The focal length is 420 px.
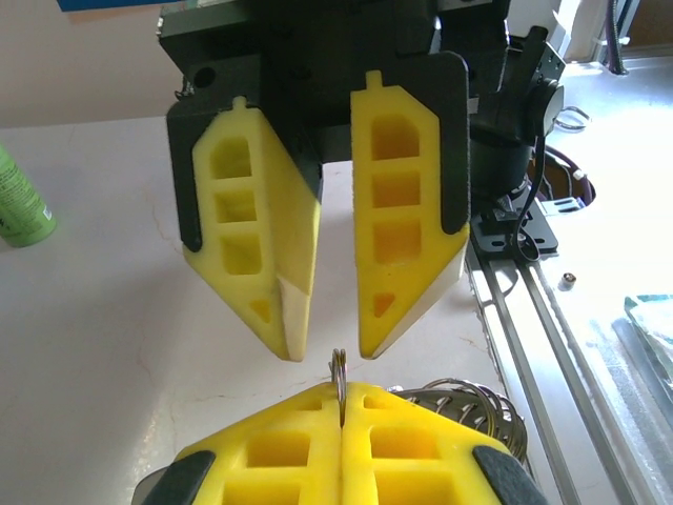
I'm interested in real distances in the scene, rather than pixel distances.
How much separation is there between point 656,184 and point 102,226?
0.57 m

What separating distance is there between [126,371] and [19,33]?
1.962 feet

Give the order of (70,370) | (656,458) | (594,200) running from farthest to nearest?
(594,200), (70,370), (656,458)

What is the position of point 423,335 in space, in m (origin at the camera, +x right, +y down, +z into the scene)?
(0.064, 0.062, 0.309)

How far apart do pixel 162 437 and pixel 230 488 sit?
0.819ft

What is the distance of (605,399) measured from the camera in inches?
10.41

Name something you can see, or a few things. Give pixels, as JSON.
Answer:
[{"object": "keyring", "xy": [339, 368]}]

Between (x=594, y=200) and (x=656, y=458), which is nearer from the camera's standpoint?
(x=656, y=458)

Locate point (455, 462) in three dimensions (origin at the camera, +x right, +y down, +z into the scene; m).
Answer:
(0.018, 0.031, 0.061)

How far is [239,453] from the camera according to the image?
0.07m

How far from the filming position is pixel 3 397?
30.0 centimetres

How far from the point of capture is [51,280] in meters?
0.38

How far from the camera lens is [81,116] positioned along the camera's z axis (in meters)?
0.69

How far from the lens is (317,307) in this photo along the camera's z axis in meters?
0.34

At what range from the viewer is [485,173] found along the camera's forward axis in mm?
372

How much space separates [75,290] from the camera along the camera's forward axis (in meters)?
0.37

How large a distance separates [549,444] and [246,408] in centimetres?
19.3
